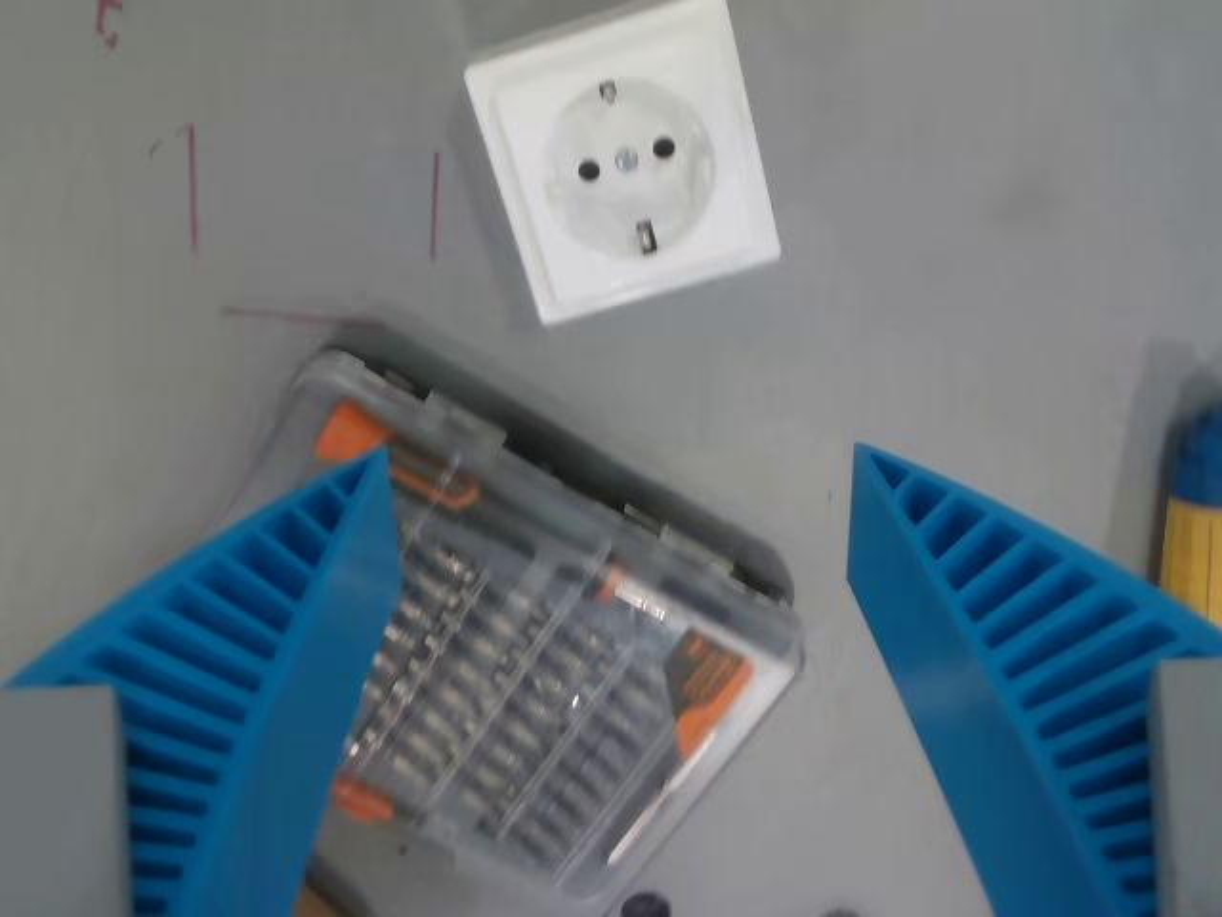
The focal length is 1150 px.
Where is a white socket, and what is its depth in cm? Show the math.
Position in the image: (617, 128)
Edge pixels: (503, 191), (751, 120)
Span in the image = √((751 - 503)² + (191 - 120)²) = 258 px
Actual span ≈ 6.0 cm
Depth = focal length · actual span / span in the image = 1150 · 6.0 / 258 = 26.7 cm
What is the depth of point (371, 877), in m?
0.41
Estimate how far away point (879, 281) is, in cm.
33.1
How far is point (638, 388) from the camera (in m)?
0.34
